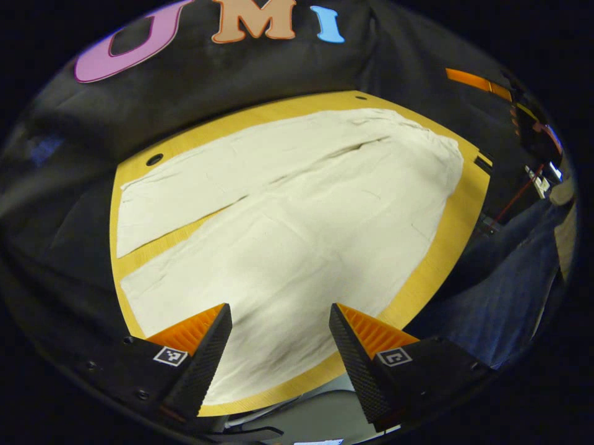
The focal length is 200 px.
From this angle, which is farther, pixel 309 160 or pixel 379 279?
pixel 309 160

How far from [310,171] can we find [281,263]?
19.7 centimetres

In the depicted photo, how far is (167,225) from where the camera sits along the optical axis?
10.47 inches

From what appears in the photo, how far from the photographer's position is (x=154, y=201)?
29.8 centimetres

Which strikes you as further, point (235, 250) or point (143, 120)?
point (143, 120)

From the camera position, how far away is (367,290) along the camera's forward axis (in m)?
0.206

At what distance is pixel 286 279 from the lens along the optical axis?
21.7 centimetres

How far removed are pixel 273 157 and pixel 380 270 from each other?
0.977ft

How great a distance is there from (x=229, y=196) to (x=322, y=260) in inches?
7.25

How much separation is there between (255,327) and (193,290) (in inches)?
3.62

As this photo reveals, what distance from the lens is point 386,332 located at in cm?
9.1

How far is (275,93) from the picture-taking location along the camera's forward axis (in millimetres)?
560

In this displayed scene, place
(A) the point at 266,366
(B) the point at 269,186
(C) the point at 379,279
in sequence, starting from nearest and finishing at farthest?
(A) the point at 266,366 < (C) the point at 379,279 < (B) the point at 269,186

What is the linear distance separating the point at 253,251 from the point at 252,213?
2.67 inches

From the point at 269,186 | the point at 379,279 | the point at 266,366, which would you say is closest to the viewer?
the point at 266,366

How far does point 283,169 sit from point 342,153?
0.137 metres

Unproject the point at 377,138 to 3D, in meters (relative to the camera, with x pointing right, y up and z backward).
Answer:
(0.213, 0.248, -0.447)

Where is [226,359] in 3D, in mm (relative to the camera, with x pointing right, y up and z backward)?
(-72, -167, -154)

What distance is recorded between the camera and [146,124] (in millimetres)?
367

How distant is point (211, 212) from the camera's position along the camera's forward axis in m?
0.282

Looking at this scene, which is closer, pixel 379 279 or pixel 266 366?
pixel 266 366

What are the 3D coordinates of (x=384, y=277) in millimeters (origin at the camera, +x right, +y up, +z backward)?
(108, -74, -216)

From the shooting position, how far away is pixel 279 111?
54.3cm
